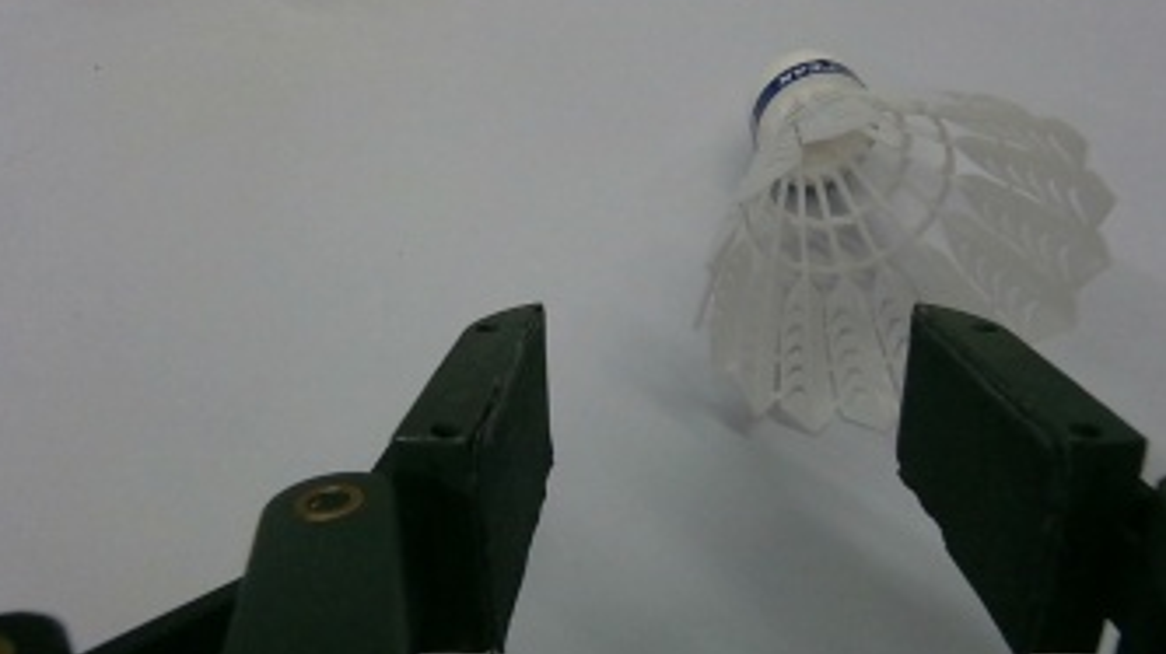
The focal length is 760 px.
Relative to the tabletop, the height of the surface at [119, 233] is 0.0 centimetres.
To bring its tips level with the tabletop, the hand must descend 3.0 centimetres.
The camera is 12.7 centimetres above the tabletop.
